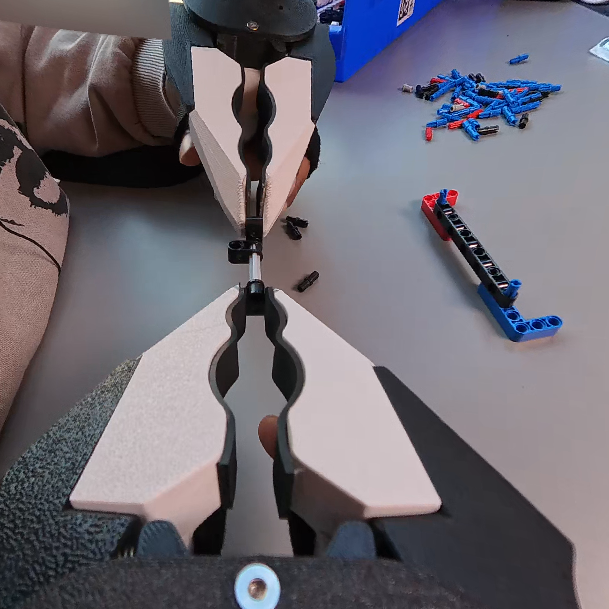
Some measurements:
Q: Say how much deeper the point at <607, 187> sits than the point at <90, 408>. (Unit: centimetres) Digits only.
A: 20.2
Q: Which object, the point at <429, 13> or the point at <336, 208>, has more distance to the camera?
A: point at <429, 13>
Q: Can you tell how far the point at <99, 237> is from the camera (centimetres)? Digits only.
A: 28.6
